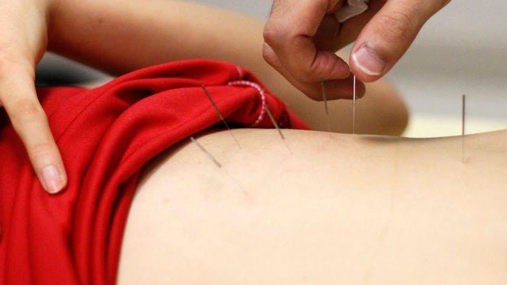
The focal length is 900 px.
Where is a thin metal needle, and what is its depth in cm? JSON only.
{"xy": [463, 125], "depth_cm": 49.1}
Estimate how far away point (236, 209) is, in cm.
45.1
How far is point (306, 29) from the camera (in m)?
0.504
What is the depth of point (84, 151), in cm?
48.3
